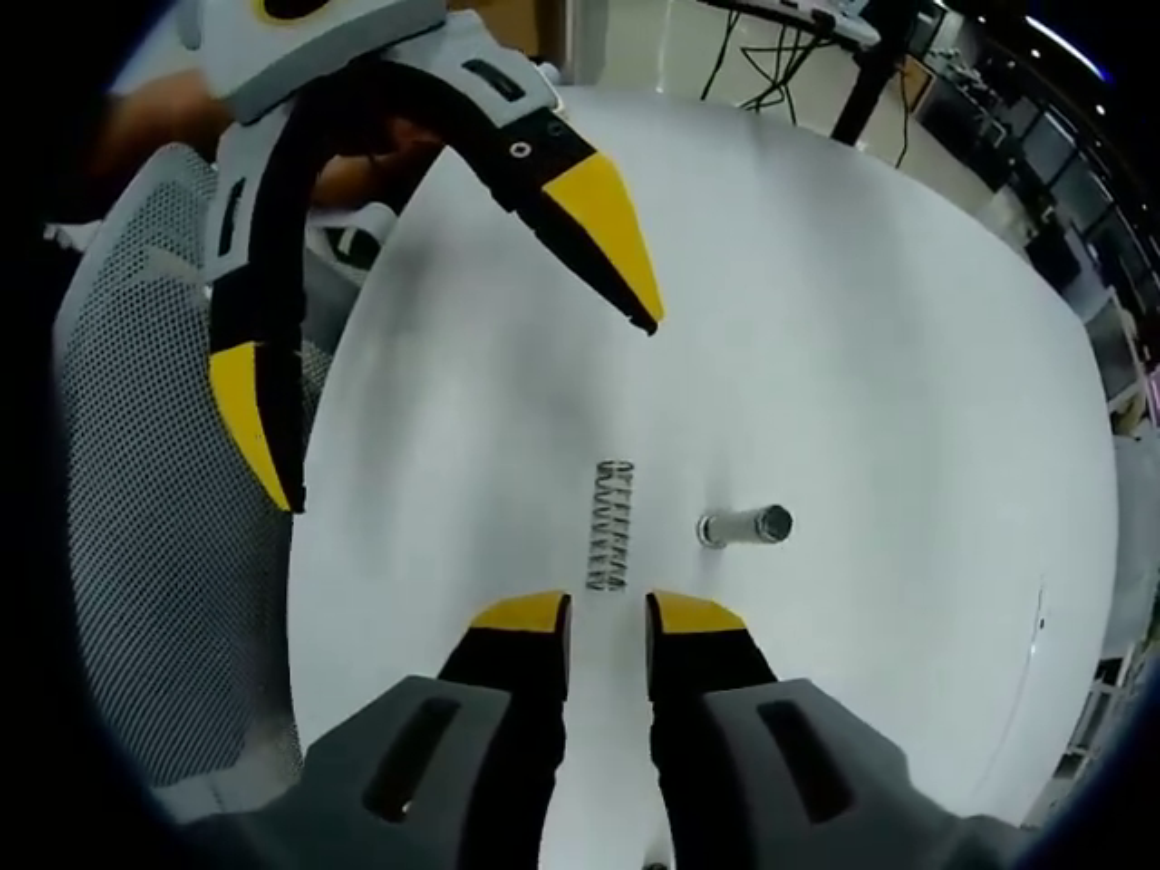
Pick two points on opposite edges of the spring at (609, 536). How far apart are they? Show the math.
True size ≈ 5.5 cm
Edges: (605, 592), (615, 460)
Size in the image = √((615 - 605)² + (592 - 460)²) = 132 px
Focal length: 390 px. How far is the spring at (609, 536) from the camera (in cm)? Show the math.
Distance = focal length × true size / size in the image = 390 × 5.5 / 132 = 16.2 cm
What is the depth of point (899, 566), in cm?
14.7
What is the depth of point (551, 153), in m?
0.08
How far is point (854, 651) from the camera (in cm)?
13.5
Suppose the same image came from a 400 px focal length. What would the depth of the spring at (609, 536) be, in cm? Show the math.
Distance = focal length × true size / size in the image = 400 × 5.5 / 132 = 16.7 cm
